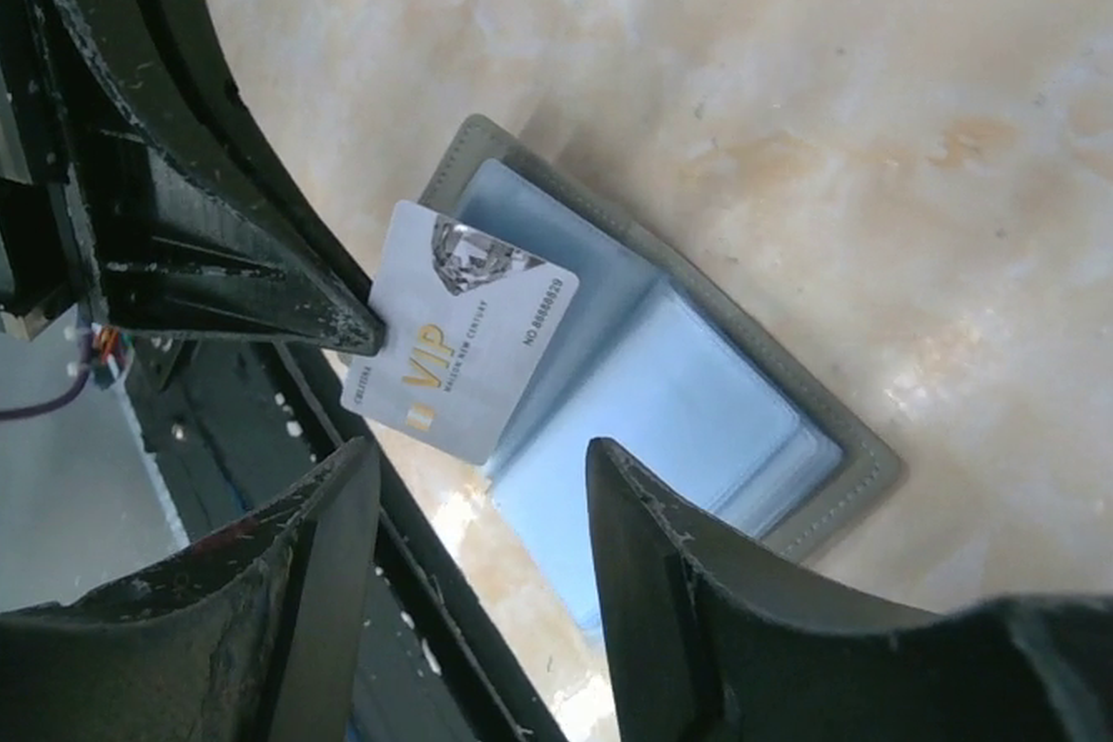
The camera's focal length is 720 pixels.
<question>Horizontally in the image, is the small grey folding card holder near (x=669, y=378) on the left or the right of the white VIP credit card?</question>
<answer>right</answer>
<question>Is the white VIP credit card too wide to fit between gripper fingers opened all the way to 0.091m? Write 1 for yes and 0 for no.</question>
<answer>0</answer>
